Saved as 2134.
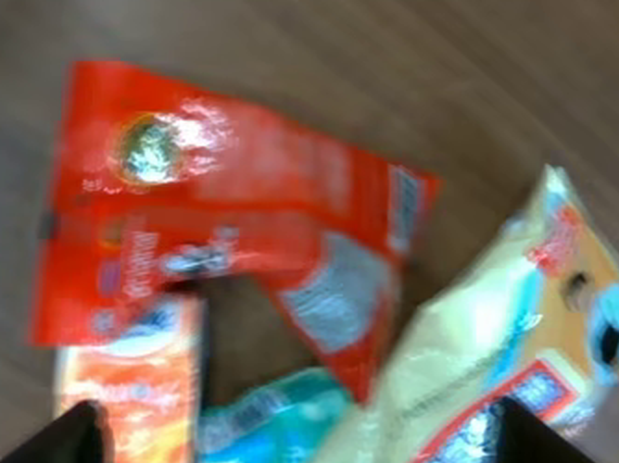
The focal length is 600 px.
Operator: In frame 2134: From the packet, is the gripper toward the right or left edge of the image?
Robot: right
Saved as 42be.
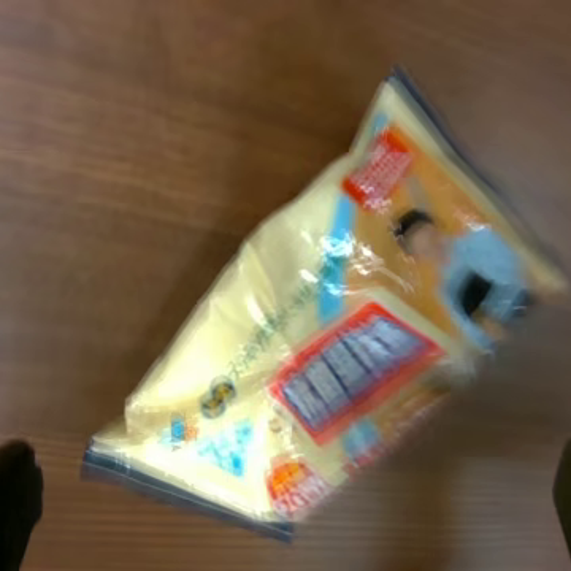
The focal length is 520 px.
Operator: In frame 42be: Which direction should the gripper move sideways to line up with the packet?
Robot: right
